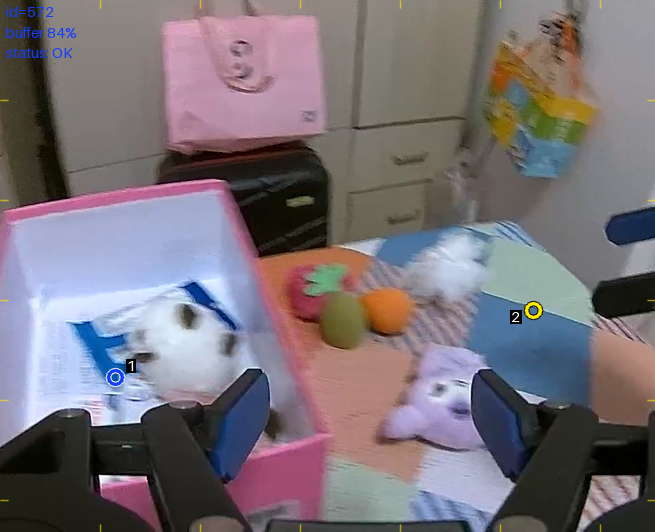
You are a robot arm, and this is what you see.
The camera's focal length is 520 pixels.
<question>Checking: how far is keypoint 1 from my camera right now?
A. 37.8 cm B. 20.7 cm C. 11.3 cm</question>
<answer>A</answer>
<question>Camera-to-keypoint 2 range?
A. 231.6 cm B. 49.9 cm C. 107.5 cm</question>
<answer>B</answer>
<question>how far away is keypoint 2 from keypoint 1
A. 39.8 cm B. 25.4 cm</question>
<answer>A</answer>
